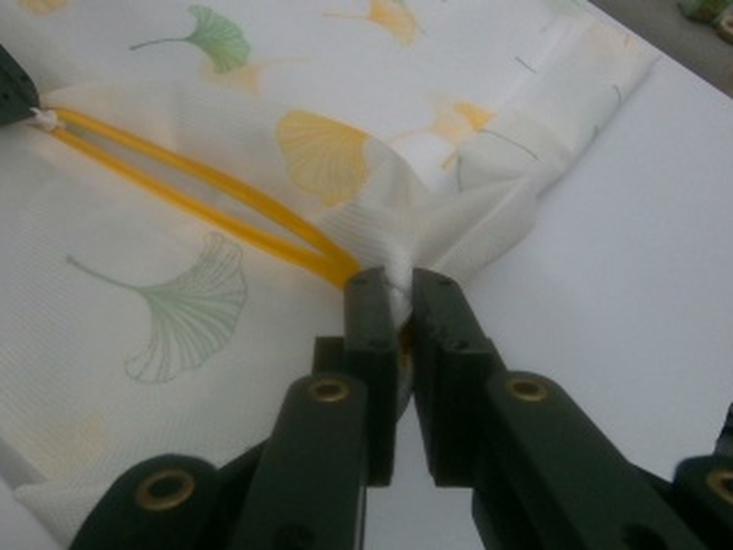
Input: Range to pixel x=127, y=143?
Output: 19.6cm
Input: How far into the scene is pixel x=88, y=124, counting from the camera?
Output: 20.1cm
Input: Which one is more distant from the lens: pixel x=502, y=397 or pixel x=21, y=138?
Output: pixel x=21, y=138
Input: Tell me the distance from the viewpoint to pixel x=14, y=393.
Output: 16.5cm
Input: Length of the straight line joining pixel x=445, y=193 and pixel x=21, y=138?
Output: 19.2cm
